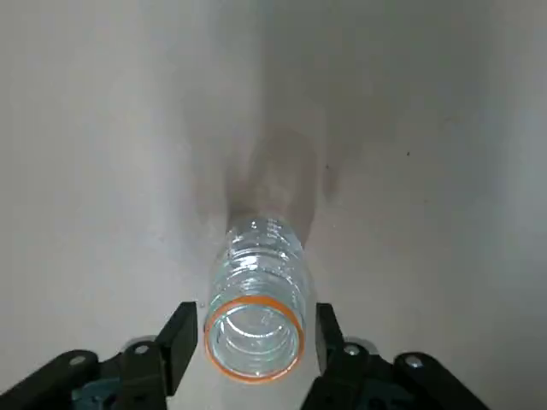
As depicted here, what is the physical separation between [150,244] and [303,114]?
0.443 ft

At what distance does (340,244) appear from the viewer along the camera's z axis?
0.228 m

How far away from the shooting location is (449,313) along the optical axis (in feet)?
0.792

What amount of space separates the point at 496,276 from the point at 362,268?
96 mm

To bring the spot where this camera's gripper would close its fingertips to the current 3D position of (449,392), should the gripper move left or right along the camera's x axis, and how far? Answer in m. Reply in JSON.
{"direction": "right", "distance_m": 0.054}

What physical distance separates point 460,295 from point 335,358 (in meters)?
0.179

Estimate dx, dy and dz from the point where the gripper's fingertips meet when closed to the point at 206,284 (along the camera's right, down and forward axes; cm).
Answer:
(-4.1, 0.2, 8.0)

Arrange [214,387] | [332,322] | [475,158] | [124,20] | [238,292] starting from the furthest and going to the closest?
1. [214,387]
2. [475,158]
3. [124,20]
4. [238,292]
5. [332,322]

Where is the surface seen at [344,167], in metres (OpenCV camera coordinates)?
(0.045, -0.027, 0.214)

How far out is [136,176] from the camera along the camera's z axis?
0.216 metres

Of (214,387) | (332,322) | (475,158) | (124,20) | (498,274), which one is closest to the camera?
(332,322)

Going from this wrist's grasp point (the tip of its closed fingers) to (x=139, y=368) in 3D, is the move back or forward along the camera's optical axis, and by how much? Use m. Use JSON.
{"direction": "back", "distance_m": 0.061}

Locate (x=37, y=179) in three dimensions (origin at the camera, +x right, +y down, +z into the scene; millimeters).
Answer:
(-157, -20, 217)

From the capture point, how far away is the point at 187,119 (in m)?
0.207

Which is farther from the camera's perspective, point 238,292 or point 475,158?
point 475,158

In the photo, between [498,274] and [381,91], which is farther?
[498,274]

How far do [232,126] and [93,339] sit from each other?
0.191 meters

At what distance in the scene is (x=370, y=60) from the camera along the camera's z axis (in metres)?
0.198

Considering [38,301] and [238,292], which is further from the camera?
[38,301]

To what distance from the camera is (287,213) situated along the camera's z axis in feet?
0.729

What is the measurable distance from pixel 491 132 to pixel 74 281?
300 millimetres

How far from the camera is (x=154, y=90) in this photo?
202 millimetres

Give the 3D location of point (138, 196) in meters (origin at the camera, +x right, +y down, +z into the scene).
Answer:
(-0.091, -0.009, 0.219)

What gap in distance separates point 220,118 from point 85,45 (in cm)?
9.0

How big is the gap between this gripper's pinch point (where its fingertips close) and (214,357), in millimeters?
26

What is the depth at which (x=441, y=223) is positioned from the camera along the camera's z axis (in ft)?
0.734

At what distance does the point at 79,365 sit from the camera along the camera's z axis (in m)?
0.098
